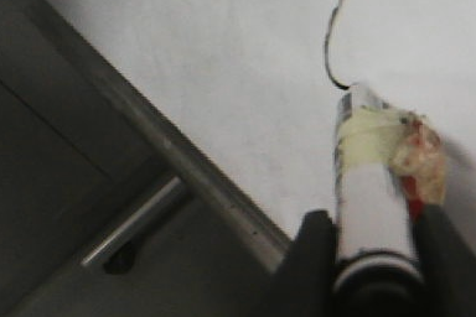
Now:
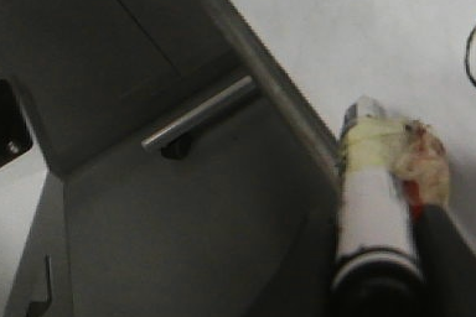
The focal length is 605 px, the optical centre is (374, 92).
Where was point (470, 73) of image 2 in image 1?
[334, 76]
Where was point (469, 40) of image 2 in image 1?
[325, 44]
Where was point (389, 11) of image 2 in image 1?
[255, 36]
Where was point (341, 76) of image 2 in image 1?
[223, 112]
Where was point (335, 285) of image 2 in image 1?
on the gripper
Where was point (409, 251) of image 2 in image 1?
on the gripper
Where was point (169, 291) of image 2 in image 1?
out of view
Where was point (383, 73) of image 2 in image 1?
[260, 99]
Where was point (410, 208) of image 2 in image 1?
on the gripper
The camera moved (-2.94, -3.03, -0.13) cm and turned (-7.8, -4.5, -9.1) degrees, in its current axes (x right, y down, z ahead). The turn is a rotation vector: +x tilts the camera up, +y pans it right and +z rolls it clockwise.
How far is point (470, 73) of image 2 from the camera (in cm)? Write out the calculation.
In image 1: (334, 76)
Lens distortion: small
Without the rotation = (334, 76) rotated by (7.8, 4.5, 9.1) degrees = (391, -9)
Shift in y = -9 - 73 = -82 px
Pixels from centre = -9 - 92 = -101 px
Depth = (focal length * move down - pixels from centre * move ahead) / shift = (605 * (-3.03) - (-101) * (-0.13)) / (-82) = (-1833.15 - 13.13) / (-82) = -1846.28 / (-82) = 22.5 cm
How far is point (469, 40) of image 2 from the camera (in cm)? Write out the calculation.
In image 1: (325, 44)
Lens distortion: small
Without the rotation = (325, 44) rotated by (7.8, 4.5, 9.1) degrees = (387, -43)
Shift in y = -43 - 40 = -83 px
Pixels from centre = -43 - 92 = -135 px
Depth = (focal length * move down - pixels from centre * move ahead) / shift = (605 * (-3.03) - (-135) * (-0.13)) / (-83) = (-1833.15 - 17.55) / (-83) = -1850.7 / (-83) = 22.3 cm
